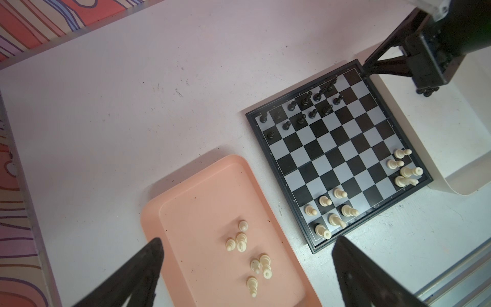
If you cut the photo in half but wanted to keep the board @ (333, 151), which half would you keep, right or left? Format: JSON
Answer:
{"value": "right"}
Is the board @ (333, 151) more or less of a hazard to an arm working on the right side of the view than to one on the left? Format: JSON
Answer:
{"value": "more"}
